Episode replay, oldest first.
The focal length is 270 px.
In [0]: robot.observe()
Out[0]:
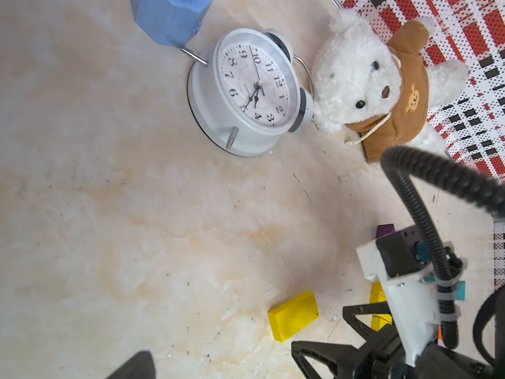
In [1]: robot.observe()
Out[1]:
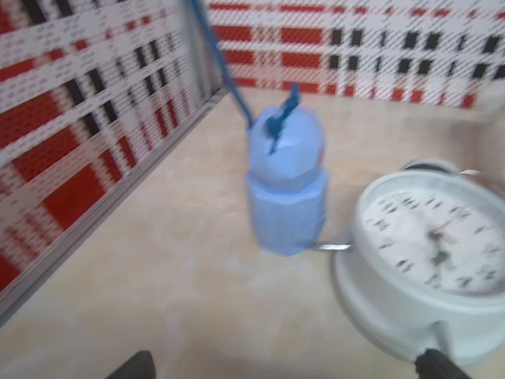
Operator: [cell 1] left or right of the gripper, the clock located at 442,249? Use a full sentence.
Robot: The clock located at 442,249 lies to the gripper's right.
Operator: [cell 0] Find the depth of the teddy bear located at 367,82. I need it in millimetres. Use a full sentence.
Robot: The camera's distance to the teddy bear located at 367,82 comes out to 341 millimeters.
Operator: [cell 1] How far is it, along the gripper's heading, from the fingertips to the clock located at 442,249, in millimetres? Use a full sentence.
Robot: Measured along the approach axis, the fingertips are short of the clock located at 442,249 by 69 millimeters.
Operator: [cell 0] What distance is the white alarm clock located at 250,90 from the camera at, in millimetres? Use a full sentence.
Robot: In camera coordinates, the white alarm clock located at 250,90 has a depth of 274 millimeters.
